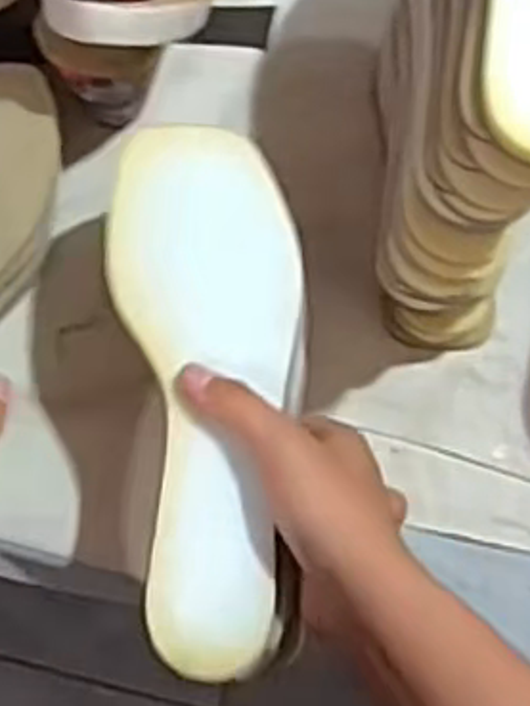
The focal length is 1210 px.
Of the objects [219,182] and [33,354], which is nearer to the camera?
[219,182]

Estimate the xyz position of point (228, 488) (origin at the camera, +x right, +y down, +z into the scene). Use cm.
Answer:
(-1.5, 5.5, 50.4)

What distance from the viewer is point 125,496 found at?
0.601 m

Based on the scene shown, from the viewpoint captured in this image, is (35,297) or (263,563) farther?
(35,297)

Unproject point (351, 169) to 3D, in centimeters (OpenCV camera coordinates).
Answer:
(4.7, -10.1, 65.8)

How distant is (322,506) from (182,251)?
0.433ft

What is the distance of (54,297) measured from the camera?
62.0 centimetres

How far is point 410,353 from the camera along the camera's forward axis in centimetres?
64.0

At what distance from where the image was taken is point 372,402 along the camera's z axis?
0.620 metres

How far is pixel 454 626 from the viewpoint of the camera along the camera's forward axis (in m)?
0.447

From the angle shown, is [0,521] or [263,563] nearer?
[263,563]

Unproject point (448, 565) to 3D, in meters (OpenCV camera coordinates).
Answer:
(0.087, 0.099, 0.595)

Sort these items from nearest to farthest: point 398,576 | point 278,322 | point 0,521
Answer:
point 398,576 → point 278,322 → point 0,521

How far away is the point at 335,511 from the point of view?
0.472 metres

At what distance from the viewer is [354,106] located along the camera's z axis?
0.677m

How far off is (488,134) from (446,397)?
0.664 feet

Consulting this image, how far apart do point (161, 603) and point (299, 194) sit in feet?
0.831

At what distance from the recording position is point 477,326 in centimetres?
62.5

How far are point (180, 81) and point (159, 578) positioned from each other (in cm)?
30.9

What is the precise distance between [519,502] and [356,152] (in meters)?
0.205

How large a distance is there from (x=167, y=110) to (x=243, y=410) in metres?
0.235

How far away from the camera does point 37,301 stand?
620 mm

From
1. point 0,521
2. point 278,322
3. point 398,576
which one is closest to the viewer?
point 398,576
